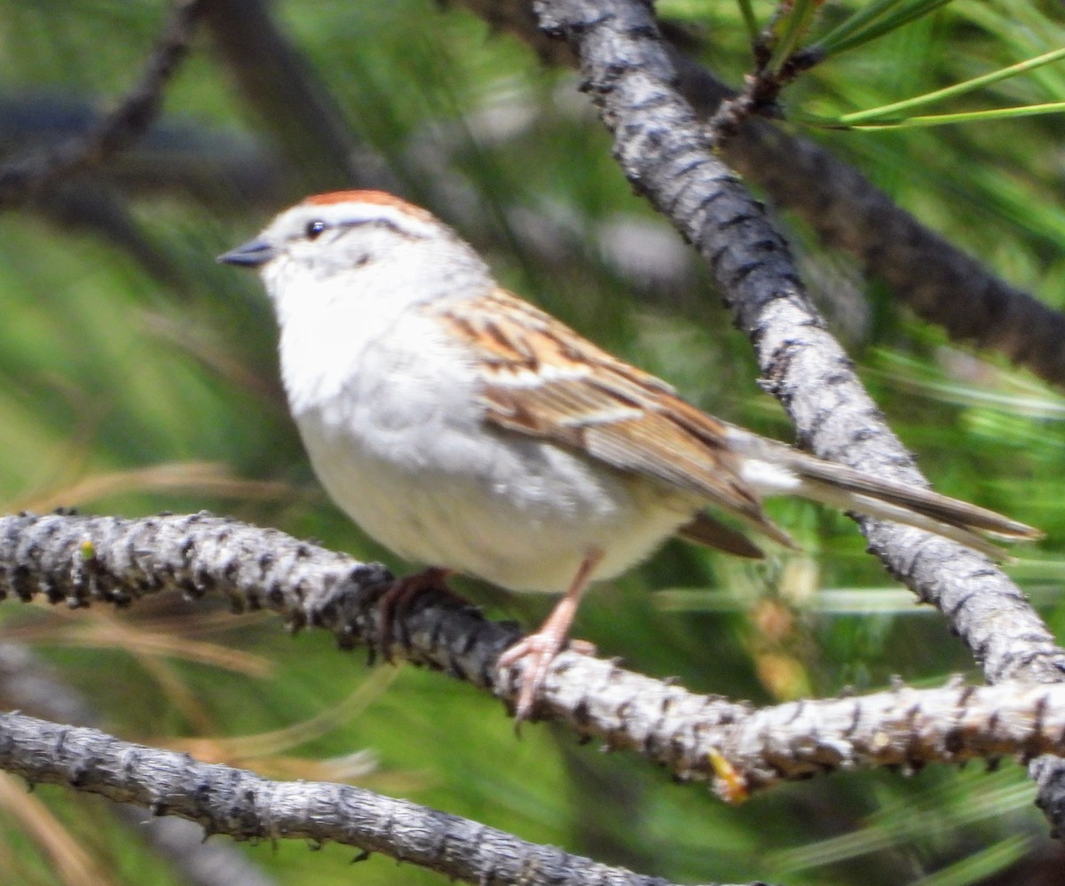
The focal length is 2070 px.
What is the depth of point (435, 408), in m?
0.31
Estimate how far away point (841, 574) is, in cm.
31.7
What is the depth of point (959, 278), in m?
0.32
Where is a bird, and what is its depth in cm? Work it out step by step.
Position in the image: (518, 426)
Opposite edges: (224, 260), (997, 553)
Apparent size = sqrt((997 - 224)**2 + (553 - 260)**2) = 827 px
True size ~ 12.8 cm
Depth = focal length * true size / apparent size = 2070 * 12.8 / 827 = 32.0 cm
